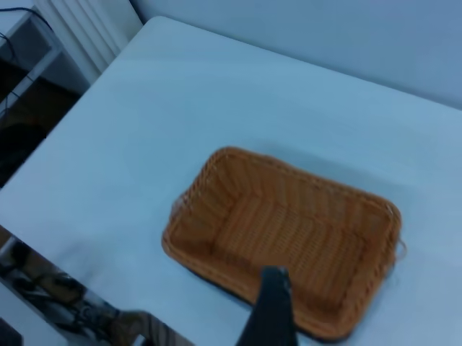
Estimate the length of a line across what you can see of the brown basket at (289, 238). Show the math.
Real size ~ 32.1 cm
Edge pixels: (191, 185), (381, 284)
Apparent size = sqrt((381 - 191)**2 + (284 - 185)**2) = 214 px
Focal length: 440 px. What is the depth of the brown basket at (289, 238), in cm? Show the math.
Distance from the camera = focal length * real size / apparent size = 440 * 32.1 / 214 = 66.0 cm
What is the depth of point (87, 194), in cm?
86.3
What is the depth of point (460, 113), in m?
0.750
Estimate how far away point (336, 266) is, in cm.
68.0
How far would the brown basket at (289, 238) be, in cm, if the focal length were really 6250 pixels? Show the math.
Distance from the camera = focal length * real size / apparent size = 6250 * 32.1 / 214 = 937.5 cm
